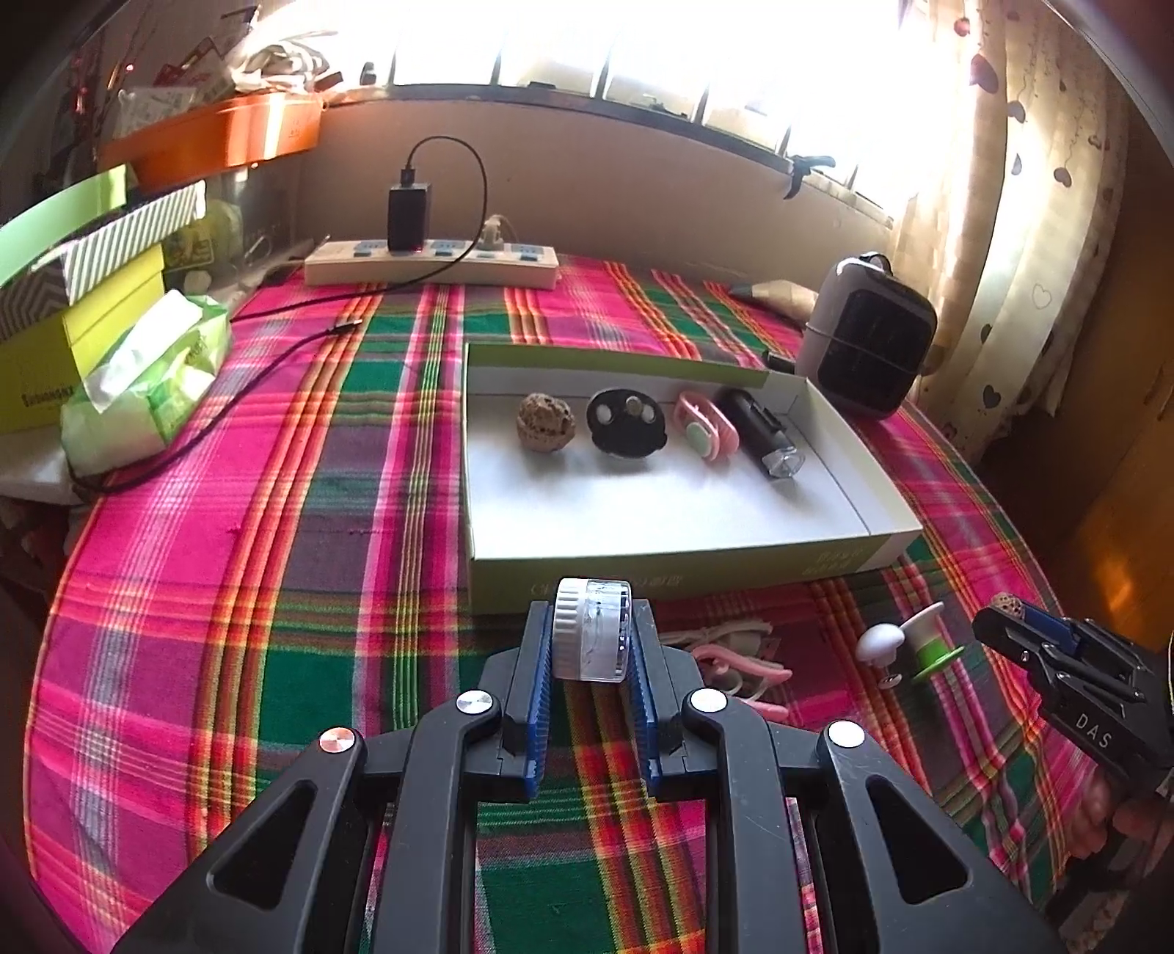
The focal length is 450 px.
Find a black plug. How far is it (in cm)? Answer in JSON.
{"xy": [408, 216], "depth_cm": 34.5}
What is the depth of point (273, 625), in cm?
14.0
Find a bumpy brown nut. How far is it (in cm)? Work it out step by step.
Location: (544, 420)
Edge pixels: (517, 416), (574, 432)
Apparent size = sqrt((574 - 517)**2 + (432 - 416)**2) = 59 px
Physical size ~ 3.0 cm
Distance = focal length * physical size / apparent size = 450 * 3.0 / 59 = 22.9 cm
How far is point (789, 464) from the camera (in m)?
0.256
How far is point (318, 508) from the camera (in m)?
0.182
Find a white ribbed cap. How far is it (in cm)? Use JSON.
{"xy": [592, 630], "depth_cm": 10.7}
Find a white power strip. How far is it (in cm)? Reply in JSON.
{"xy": [432, 263], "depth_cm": 36.6}
